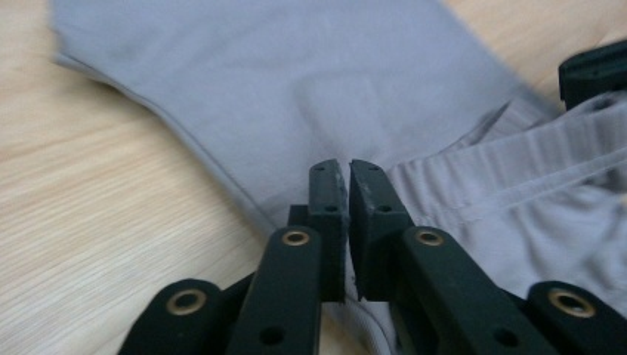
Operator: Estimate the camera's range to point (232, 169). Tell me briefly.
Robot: Estimated at 0.152 m.
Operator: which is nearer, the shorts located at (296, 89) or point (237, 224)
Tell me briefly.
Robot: Point (237, 224), it seems.
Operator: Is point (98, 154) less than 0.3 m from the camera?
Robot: Yes
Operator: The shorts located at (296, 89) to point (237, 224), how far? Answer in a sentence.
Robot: The distance is about 0.085 m.
